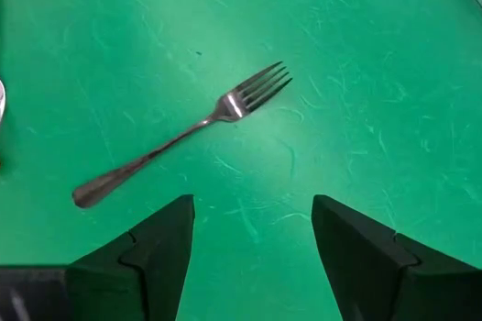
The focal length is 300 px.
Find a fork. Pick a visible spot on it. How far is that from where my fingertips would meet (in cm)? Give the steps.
Where the fingertips would meet: at (252, 208), depth ~ 10.9 cm
Fork: at (252, 93), depth ~ 26.9 cm
Forward = object depth - fingertip depth = 26.9 - 10.9 = 16.0 cm
Right of the fingertips ~ 1.6 cm
Down from the fingertips ~ -7.8 cm
Total distance = sqrt(forward**2 + right**2 + down**2) = sqrt(16.0**2 + 1.6**2 + (-7.8)**2) = 17.9 cm
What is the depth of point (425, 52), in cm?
28.0
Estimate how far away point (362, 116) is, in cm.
27.4
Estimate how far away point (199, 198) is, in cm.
26.2
